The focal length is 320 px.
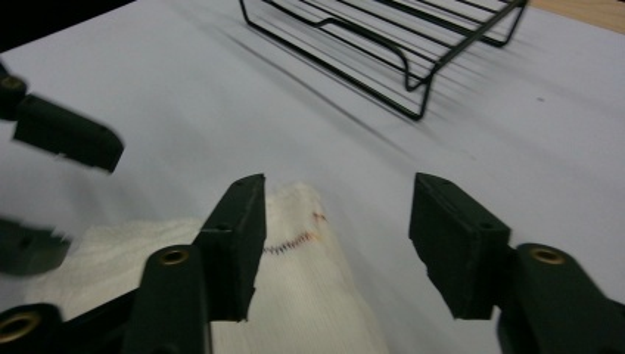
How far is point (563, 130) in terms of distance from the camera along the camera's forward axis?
0.19 meters

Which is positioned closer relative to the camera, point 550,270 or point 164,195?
point 550,270

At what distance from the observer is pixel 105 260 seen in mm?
171

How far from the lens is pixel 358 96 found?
230 millimetres

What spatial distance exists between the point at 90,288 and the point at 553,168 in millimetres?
257

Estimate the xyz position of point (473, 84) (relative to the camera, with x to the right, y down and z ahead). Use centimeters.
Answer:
(11.5, -6.5, 22.5)

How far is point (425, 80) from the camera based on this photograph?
0.594ft

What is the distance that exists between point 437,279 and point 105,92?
11.37 inches

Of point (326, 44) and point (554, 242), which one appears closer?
point (554, 242)

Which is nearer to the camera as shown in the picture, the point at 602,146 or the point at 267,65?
the point at 602,146

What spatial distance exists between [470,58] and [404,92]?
65 mm

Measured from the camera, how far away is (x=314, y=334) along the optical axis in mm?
139

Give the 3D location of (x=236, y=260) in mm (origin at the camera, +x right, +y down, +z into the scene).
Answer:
(-16, 18, 67)

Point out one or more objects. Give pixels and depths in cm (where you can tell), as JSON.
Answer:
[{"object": "wire rack", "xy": [398, 44]}, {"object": "cloth", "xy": [295, 295], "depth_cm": 15.1}]

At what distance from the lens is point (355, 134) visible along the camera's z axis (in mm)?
209

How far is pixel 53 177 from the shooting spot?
212 mm

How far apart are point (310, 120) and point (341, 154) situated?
0.04 meters

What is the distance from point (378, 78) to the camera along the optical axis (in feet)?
0.79
